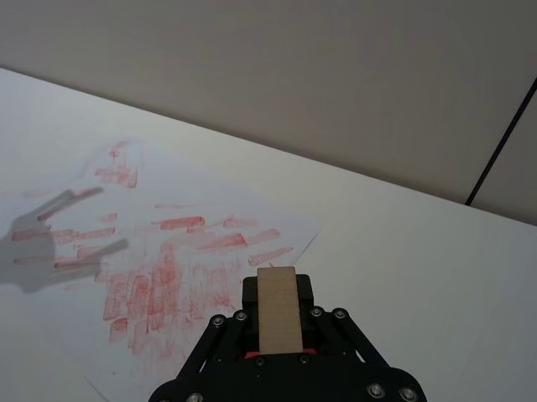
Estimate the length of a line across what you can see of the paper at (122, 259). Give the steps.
Actual size ≈ 20.0 cm
Endpoints: (47, 332), (210, 176)
Size in pixels = √((210 - 47)² + (332 - 176)²) = 226 px
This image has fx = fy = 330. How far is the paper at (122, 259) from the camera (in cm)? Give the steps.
Depth = focal length × actual size / size in pixels = 330 × 20.0 / 226 = 29.2 cm
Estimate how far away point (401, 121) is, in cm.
31.5
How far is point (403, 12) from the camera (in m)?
0.255
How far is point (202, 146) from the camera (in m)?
0.403
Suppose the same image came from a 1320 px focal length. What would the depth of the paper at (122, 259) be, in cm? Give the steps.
Depth = focal length × actual size / size in pixels = 1320 × 20.0 / 226 = 116.8 cm
